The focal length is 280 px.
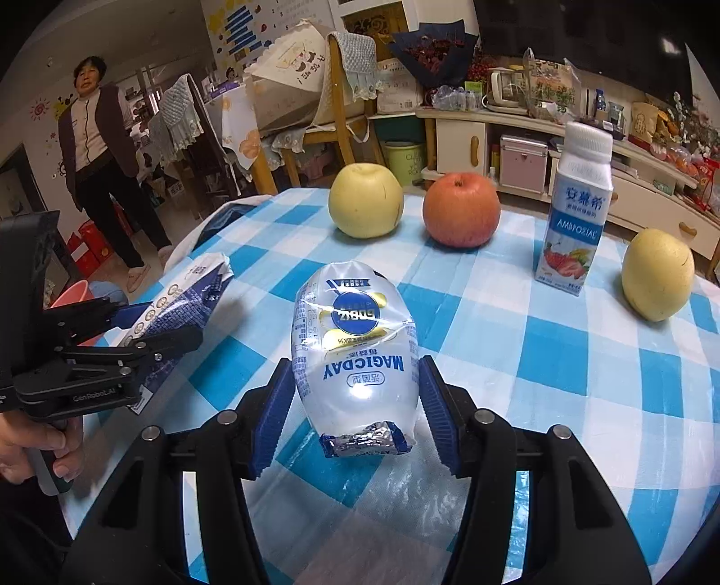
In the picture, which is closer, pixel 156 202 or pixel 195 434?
pixel 195 434

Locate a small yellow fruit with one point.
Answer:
(657,274)

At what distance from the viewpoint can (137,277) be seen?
4.374ft

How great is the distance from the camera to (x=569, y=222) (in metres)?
0.15

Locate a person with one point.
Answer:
(99, 148)

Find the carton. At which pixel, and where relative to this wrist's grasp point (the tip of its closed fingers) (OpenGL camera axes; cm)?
(189,305), offset (-11.2, 2.9, -3.1)

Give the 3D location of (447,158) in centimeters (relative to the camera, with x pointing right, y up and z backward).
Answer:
(44.4, 65.3, -116.7)

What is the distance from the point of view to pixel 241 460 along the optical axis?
0.06m

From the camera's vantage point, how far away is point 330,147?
1.74m

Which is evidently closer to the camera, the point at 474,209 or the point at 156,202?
the point at 474,209

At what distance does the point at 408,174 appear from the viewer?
1409 millimetres

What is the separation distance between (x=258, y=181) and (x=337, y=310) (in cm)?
143.5

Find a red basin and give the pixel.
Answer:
(74, 292)

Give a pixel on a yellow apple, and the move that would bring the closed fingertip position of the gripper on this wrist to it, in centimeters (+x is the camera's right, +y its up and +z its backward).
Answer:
(366, 200), offset (0.8, 12.6, -12.2)

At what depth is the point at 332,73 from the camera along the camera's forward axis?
0.94 meters

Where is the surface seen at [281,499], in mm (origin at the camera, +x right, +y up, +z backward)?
(-42, -117, -121)

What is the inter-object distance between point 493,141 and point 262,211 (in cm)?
115.0

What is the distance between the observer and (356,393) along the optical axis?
0.320 ft

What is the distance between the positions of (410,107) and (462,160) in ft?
1.32

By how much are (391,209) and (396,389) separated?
20.1 centimetres

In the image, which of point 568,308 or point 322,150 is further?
point 322,150

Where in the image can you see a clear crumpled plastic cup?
(356, 356)

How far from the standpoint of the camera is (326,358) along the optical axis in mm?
110
